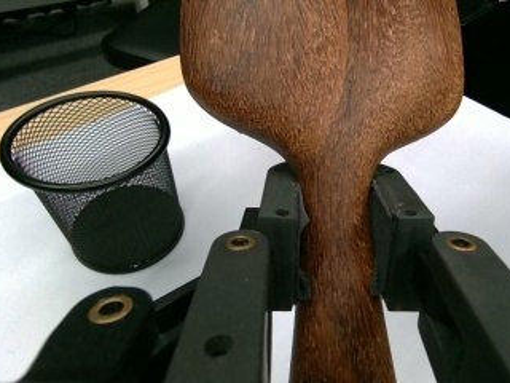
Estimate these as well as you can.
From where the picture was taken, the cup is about 233 millimetres away.
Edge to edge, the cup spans 86 millimetres.
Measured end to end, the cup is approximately 125 millimetres.
